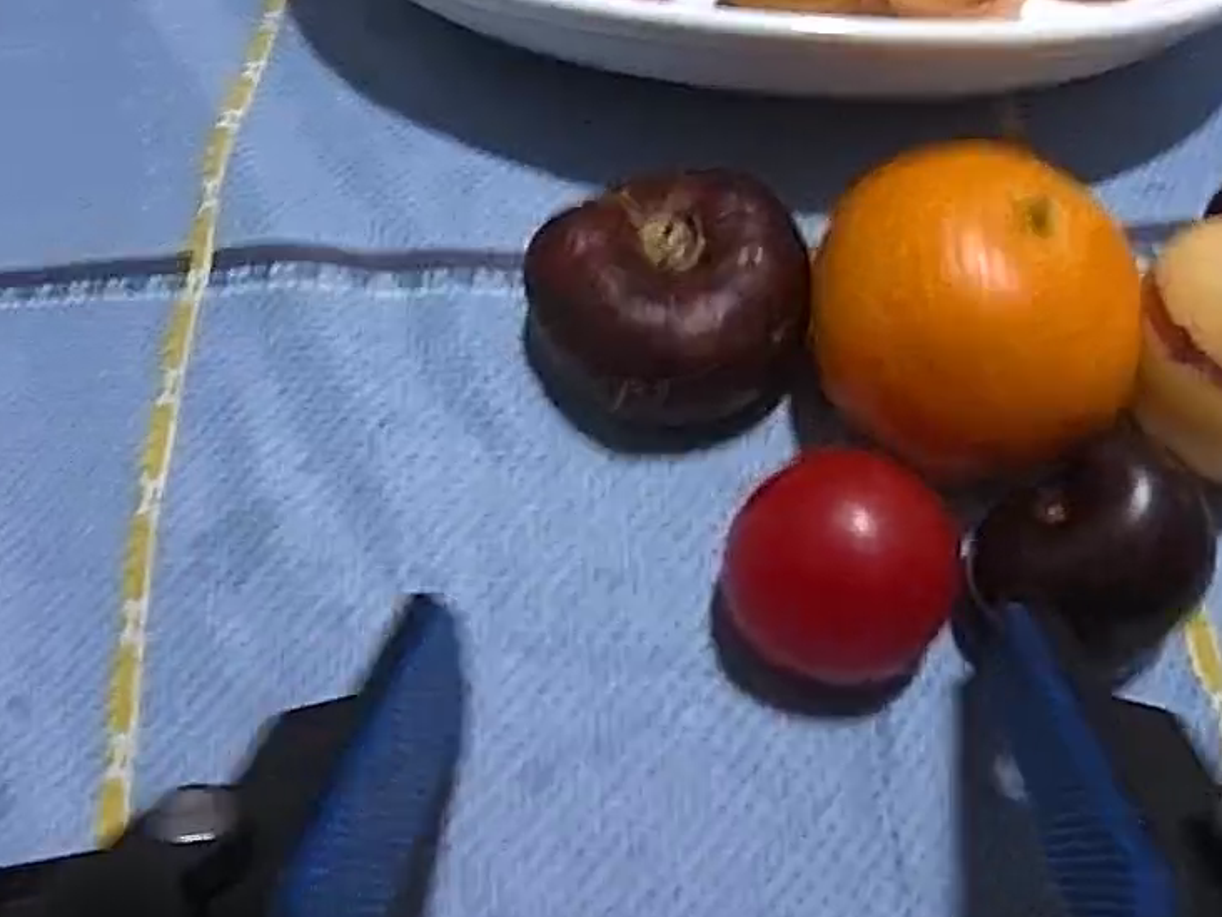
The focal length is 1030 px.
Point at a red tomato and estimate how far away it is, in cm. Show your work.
Location: (842, 563)
Edges: (772, 673), (906, 471)
Size in pixels = √((906 - 772)² + (673 - 471)²) = 242 px
True size ≈ 2.9 cm
Depth = focal length × true size / size in pixels = 1030 × 2.9 / 242 = 12.3 cm
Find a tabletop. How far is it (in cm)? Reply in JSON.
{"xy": [69, 428], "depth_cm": 14.8}
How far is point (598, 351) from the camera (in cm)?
14.1
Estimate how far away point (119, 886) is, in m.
0.060
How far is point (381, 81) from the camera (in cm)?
19.8
